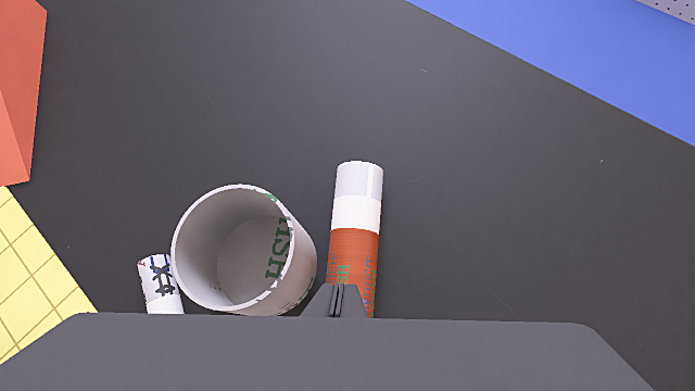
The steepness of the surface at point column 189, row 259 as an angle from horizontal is 90 deg.
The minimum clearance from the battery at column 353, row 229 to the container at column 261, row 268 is 0.7 cm.
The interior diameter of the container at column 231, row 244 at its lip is 4.4 cm.
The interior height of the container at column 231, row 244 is 3.7 cm.
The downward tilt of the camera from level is 70 deg.
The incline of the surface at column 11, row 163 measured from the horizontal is 29 deg.
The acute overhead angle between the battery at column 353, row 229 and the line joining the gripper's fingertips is 86 deg.
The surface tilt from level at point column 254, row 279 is 0 deg.
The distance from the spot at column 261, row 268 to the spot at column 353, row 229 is 4.8 cm.
